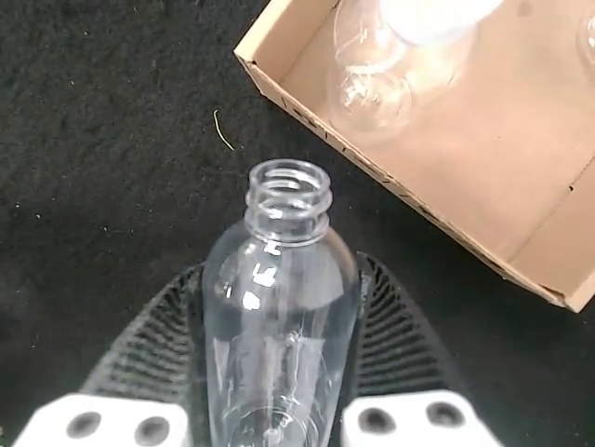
### Measure the straight-line distance from the spot at (225, 142) to the spot at (576, 166). I need it in centimeters. Just the number.
16.4

### how far away is the spot at (576, 166) from the camera in this shot
I need it in centimeters. Just the number.
19.3

### Does the spot at (189, 149) fall at a range of less than 30 cm from the camera? (yes/no)
Yes

### Give the depth of the spot at (373, 86) relative to the camera. I need it in centimeters. Just the number.
19.8

### Give me the depth of the spot at (198, 112). I need it in centimeters. Just the number.
20.8

